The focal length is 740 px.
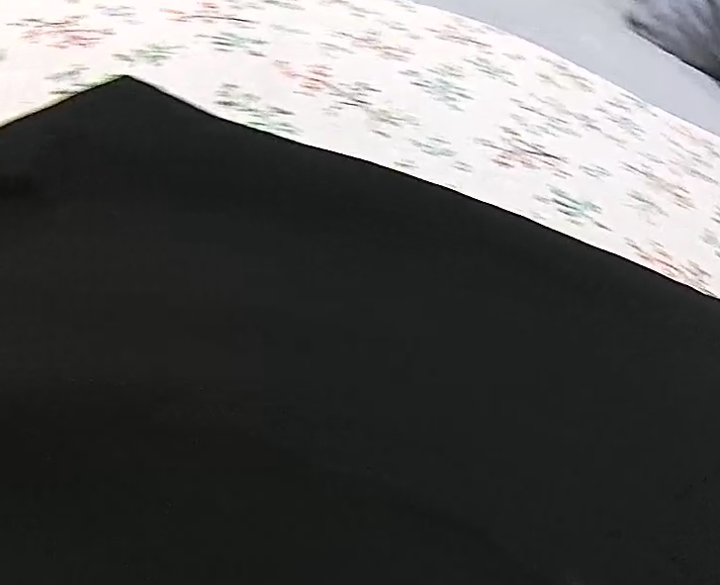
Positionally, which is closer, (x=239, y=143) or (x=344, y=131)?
(x=239, y=143)

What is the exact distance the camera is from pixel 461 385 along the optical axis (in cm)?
21.4

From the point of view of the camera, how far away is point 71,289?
0.628ft

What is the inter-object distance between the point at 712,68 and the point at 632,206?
28.10 inches

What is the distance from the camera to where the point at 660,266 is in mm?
341

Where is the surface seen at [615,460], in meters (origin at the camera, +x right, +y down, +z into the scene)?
(0.078, 0.050, 0.211)

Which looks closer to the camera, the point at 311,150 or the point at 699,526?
the point at 699,526

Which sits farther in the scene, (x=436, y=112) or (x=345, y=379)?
(x=436, y=112)

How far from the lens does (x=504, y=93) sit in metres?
0.468

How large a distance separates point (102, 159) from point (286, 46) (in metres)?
0.190

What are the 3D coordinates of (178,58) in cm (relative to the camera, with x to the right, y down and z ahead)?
(-9.1, -11.7, 34.5)

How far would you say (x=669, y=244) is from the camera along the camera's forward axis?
14.56 inches

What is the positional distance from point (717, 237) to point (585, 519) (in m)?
0.289

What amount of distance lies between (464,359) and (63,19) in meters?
0.285

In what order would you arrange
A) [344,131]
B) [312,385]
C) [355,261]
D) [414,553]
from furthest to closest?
1. [344,131]
2. [355,261]
3. [312,385]
4. [414,553]

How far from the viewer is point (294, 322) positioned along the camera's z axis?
210 millimetres

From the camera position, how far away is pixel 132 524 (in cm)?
14.6

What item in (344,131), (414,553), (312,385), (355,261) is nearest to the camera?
(414,553)

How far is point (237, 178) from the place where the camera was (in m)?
0.249

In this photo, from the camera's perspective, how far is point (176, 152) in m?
0.247

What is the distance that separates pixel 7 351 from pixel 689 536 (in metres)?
0.196

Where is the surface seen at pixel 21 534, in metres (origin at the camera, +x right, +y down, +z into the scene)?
(-0.072, 0.045, 0.135)

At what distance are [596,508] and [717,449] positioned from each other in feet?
0.225
